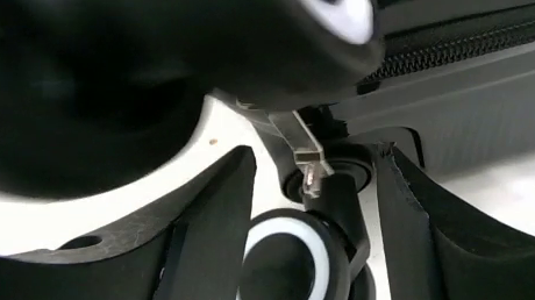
Seen from the camera, which direction should I sweep my arm to get from the black-and-white caster wheel at pixel (290, 283) over to the closed zipper at pixel (504, 38): right or left?
A. left B. right
B
If this photo were rotated 90 degrees clockwise, would the black-and-white caster wheel at pixel (290, 283) be below or above the closed zipper at pixel (504, 38)?
A. above B. below
A
